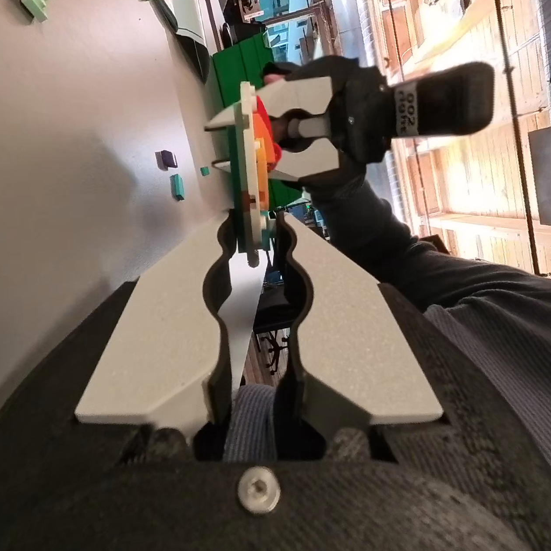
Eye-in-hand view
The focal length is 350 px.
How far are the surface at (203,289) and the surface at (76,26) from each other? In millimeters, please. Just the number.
133
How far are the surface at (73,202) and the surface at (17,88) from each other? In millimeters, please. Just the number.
35
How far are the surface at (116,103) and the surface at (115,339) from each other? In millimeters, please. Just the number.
133
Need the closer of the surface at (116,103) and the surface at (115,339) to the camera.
surface at (115,339)
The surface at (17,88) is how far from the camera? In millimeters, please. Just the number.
95
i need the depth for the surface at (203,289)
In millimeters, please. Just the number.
92
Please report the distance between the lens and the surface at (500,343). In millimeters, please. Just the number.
290
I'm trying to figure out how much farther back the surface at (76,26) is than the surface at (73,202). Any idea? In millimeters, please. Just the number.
23
